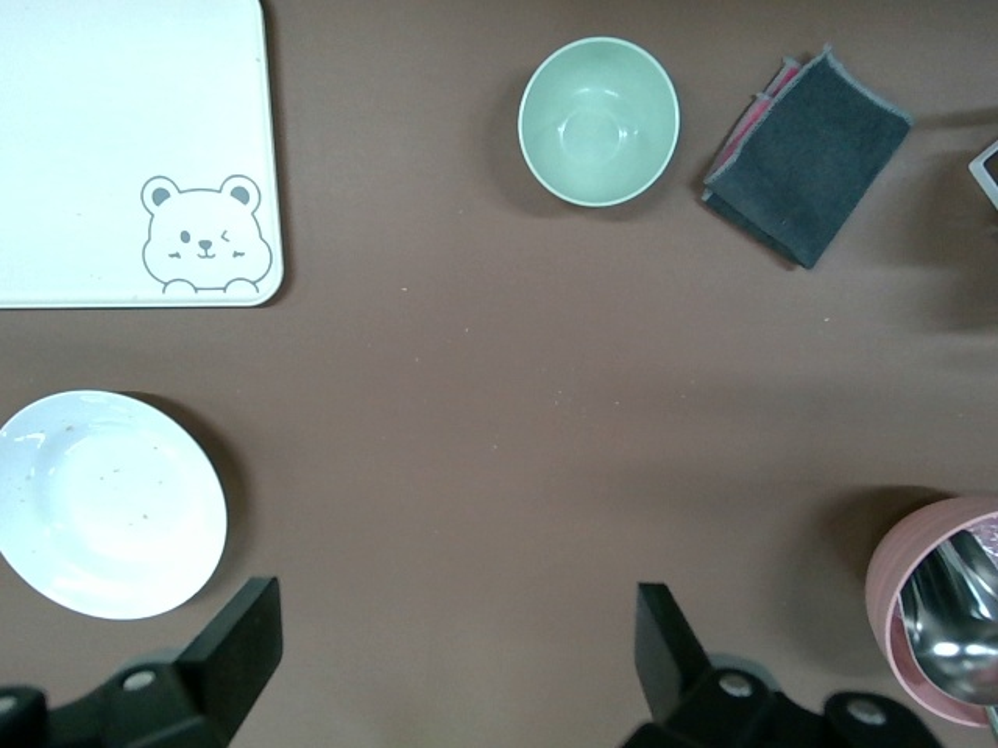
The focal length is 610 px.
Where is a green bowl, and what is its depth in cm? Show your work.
Location: (601, 105)
Endpoints: (598, 38), (598, 206)
Size in the image = 206 - 38 = 168 px
True size: about 12.2 cm
Distance from the camera = focal length * true size / size in the image = 610 * 12.2 / 168 = 44.3 cm
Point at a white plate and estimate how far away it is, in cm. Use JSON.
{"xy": [113, 502], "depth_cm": 57.6}
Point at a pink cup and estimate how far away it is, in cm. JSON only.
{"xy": [913, 538], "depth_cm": 49.5}
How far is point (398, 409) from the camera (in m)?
0.555
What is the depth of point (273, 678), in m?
0.618
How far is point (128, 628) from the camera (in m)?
0.611
